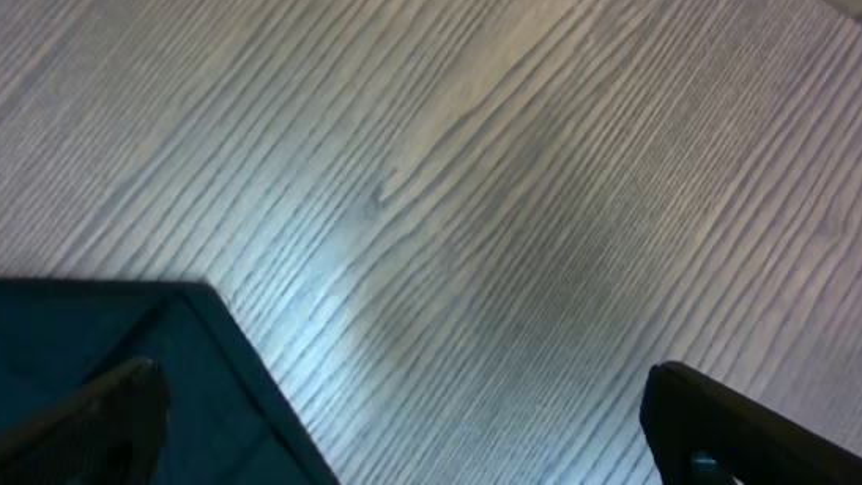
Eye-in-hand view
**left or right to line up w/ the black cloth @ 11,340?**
left

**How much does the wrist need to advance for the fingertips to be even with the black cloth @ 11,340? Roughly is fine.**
approx. 0.14 m

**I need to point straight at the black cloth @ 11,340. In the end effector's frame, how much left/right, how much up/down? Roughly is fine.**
0.21 m left and 0.11 m down

